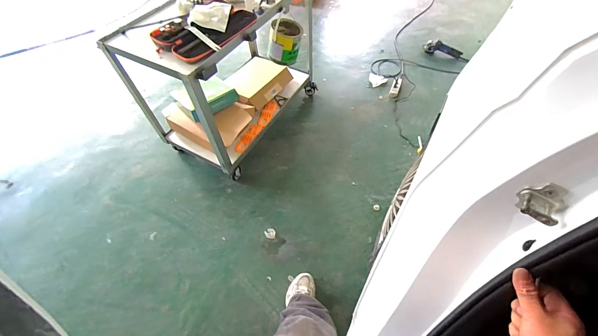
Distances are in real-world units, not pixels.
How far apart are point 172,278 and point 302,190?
752 mm

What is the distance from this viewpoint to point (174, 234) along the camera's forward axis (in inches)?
52.99

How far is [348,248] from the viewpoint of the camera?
1282mm

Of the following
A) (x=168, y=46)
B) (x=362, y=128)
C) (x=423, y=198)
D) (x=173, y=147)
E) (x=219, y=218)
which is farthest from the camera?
(x=362, y=128)

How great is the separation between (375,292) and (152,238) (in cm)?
112.8

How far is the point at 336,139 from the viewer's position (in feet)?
5.850

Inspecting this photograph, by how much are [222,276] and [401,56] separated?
1992 mm

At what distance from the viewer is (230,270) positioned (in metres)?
1.279

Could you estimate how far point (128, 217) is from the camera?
1.426m

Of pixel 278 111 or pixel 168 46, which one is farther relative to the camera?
pixel 278 111

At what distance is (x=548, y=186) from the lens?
0.369 m

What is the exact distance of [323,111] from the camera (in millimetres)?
1824

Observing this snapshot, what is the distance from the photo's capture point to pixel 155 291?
1.313 meters

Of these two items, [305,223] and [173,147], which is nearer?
[305,223]

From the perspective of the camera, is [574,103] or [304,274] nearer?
[574,103]

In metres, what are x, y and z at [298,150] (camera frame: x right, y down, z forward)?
(-0.004, -0.109, 1.696)

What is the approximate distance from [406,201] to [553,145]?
0.977 feet

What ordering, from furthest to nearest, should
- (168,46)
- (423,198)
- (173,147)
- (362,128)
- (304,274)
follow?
(362,128), (173,147), (304,274), (168,46), (423,198)

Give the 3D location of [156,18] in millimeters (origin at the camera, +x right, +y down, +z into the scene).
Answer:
(-603, -630, 1150)

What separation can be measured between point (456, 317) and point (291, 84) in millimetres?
1515

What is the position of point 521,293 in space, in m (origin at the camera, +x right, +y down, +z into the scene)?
(0.320, 0.180, 0.392)

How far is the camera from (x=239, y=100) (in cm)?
153.9

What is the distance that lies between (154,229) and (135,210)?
0.167m
